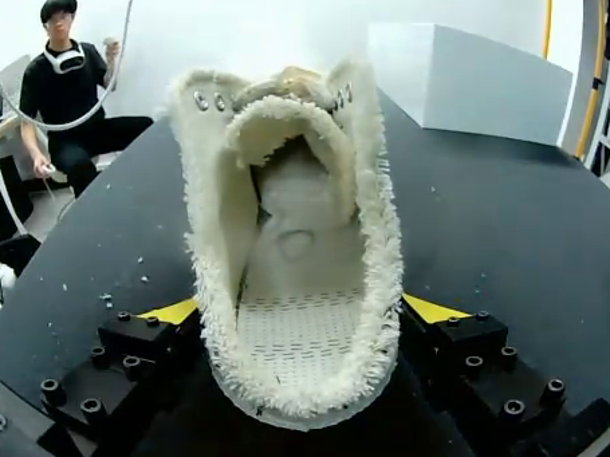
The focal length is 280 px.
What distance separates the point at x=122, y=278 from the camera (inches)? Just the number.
5.6
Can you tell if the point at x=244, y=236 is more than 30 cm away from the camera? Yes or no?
No
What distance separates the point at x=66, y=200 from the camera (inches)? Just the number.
56.9
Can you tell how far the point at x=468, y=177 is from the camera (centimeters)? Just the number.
23.5
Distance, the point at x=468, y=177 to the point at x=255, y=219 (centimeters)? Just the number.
20.4
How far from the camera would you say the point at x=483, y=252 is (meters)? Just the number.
0.159
